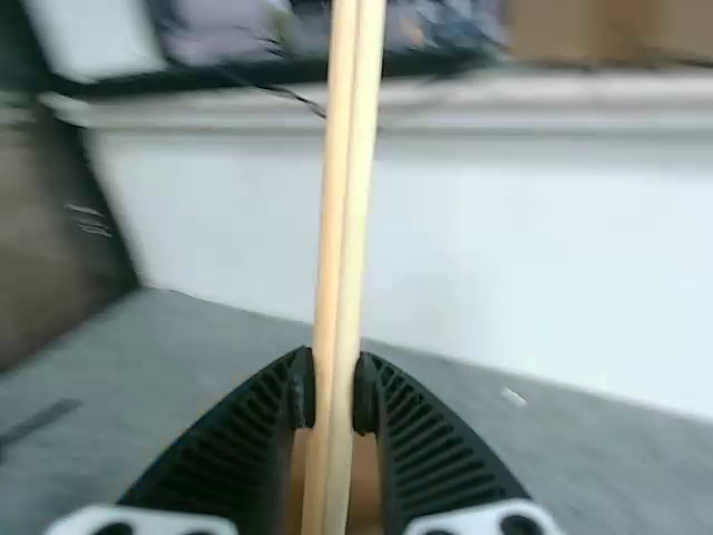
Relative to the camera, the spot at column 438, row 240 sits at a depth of 18.3 inches.
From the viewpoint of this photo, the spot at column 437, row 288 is 19.3 inches away.
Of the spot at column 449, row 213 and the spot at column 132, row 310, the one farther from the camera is the spot at column 132, row 310.
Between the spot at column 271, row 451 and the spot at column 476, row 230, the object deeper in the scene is the spot at column 476, row 230.
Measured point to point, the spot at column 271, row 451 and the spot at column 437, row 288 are 16.1 inches apart.
